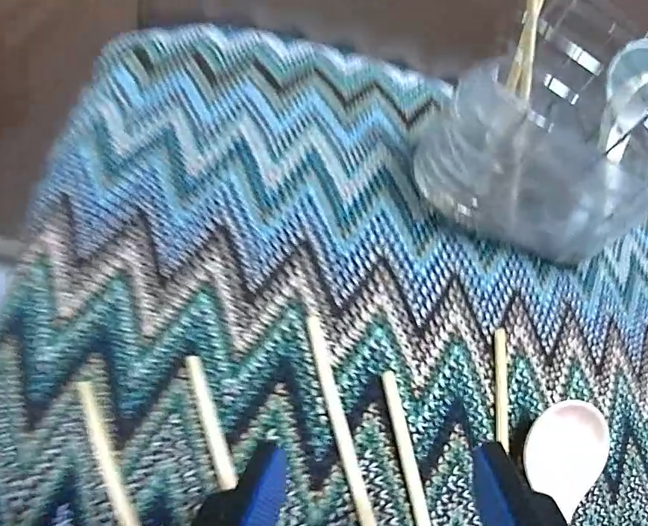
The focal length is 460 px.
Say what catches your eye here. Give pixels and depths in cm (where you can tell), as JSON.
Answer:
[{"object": "zigzag cloth", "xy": [237, 201], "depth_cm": 23.4}, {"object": "clear spoon", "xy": [637, 90]}, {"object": "white spoon", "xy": [563, 448], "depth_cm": 18.9}, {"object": "clear holder", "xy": [537, 179]}]

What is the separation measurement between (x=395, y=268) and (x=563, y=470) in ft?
0.444

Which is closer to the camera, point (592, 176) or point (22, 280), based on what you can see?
point (22, 280)

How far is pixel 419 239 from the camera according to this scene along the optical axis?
0.252 meters

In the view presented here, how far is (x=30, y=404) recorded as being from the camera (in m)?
0.153

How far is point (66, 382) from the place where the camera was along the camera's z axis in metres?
0.164

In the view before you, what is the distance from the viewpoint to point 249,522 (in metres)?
0.082

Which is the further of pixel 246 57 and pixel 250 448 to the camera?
pixel 246 57

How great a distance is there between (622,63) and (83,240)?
0.282 meters

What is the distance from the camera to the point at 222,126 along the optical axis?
26.1 centimetres

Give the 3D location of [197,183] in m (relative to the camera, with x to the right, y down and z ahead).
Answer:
(-0.067, -0.043, 0.233)

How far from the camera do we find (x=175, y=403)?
173 mm

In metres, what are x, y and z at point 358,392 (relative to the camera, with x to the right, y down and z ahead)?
(0.015, 0.057, 0.196)

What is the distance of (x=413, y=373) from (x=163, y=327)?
0.116m

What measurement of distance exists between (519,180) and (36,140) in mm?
489

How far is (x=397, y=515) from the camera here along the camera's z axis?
0.169 meters

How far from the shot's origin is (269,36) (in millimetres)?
328

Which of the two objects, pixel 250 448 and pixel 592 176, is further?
pixel 592 176
